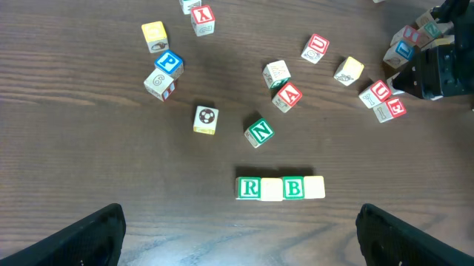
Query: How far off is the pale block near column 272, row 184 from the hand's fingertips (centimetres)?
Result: 23.4
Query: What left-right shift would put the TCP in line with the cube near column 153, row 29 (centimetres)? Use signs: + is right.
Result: -12.3
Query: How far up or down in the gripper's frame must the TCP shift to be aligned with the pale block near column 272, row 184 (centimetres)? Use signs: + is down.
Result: 13.1
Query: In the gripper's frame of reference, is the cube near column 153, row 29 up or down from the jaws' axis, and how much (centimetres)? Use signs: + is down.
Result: -5.5
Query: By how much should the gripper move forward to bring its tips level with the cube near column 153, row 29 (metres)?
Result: 0.308
